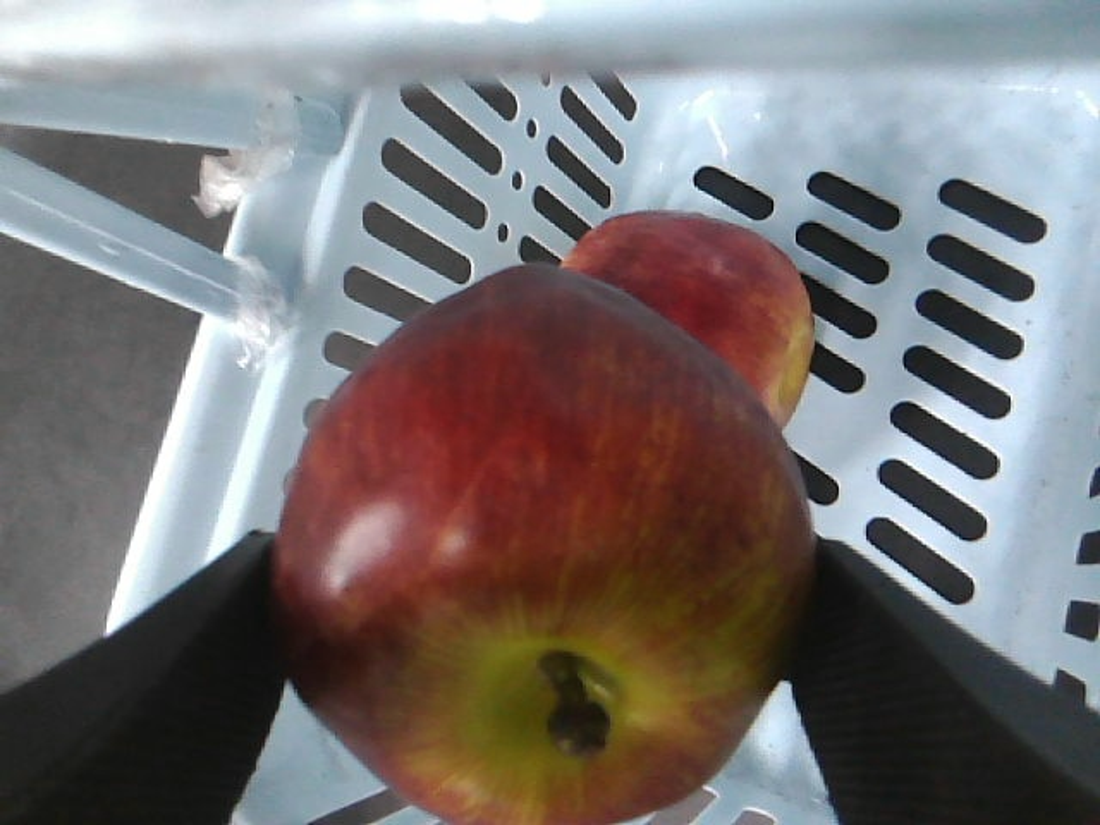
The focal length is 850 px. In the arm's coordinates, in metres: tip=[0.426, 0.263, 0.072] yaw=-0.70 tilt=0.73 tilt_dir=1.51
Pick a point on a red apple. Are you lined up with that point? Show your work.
Red apple: pixel (543, 542)
Spot straight below the gripper: (547, 595)
Gap right in the picture ≈ 0.015 m
Gap up in the picture ≈ 0.007 m
Picture right, in the arm's axes = (cos(yaw), sin(yaw)) = (cos(-0.70), sin(-0.70)) = (0.765, -0.644)
Picture up, in the arm's axes = (-sin(yaw), cos(yaw)) = (0.644, 0.765)
Move = gap right * picture right + gap up * picture up = 0.015 * (0.765, -0.644) + 0.007 * (0.644, 0.765) = (0.016, -0.004) m
Goal = tip + move = (0.426, 0.263) + (0.016, -0.004) = (0.442, 0.259) m
Distance to move = sqrt(0.016^2 + (-0.004)^2) = 0.016 m
Lined up (within 0.02 m)? 0.016 < 0.02, so yes
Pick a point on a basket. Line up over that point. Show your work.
Basket: pixel (925, 196)
Spot straight below the gripper: (547, 595)
Gap right in the picture ≈ 0.047 m
Gap up in the picture ≈ 0.121 m
Picture right, in the arm's axes = (cos(yaw), sin(yaw)) = (cos(-0.70), sin(-0.70)) = (0.765, -0.644)
Picture up, in the arm's axes = (-sin(yaw), cos(yaw)) = (0.644, 0.765)
Move = gap right * picture right + gap up * picture up = 0.047 * (0.765, -0.644) + 0.121 * (0.644, 0.765) = (0.114, 0.062) m
Goal = tip + move = (0.426, 0.263) + (0.114, 0.062) = (0.540, 0.325) m
Distance to move = sqrt(0.114^2 + 0.062^2) = 0.130 m
Already lined up (within 0.02 m)? 0.130 >= 0.02, so no
